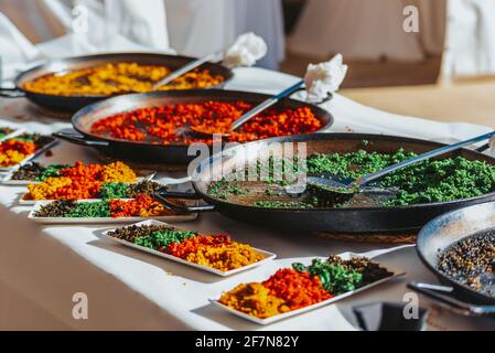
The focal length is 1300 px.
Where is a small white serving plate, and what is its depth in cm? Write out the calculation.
Pixel: (307, 308)
Edges: (216, 306), (404, 273)
Size in the image = sqrt((404 - 216)**2 + (306 - 273)**2) = 191 px
Actual size ~ 28.0 cm
Distance = focal length * actual size / size in the image = 1300 * 28.0 / 191 = 190.6 cm
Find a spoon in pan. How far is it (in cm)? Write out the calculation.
Pixel: (247, 115)
Edges: (197, 136), (303, 84)
Size in the image = sqrt((303 - 197)**2 + (136 - 84)**2) = 118 px
Actual size ~ 24.0 cm
Distance = focal length * actual size / size in the image = 1300 * 24.0 / 118 = 264.4 cm
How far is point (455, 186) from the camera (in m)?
2.213
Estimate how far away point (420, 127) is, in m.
2.801
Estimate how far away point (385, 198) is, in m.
2.208
